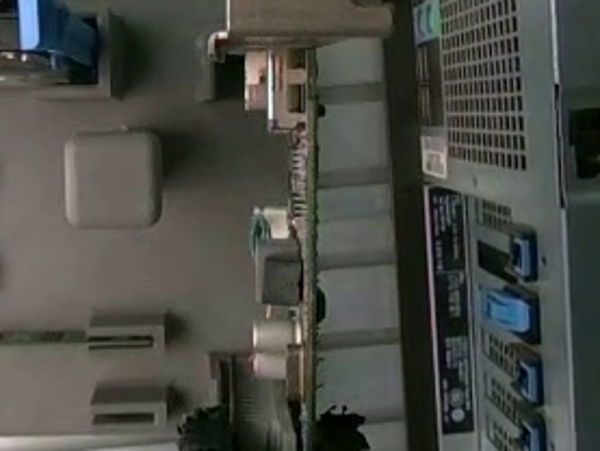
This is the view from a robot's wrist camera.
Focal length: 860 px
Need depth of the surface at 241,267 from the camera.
408 mm
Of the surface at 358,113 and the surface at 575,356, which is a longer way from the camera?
The surface at 358,113
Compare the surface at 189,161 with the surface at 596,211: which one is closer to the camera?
The surface at 596,211
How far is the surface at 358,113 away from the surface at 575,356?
185 mm
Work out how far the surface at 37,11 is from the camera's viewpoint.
231 mm
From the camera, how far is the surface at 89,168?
258 mm
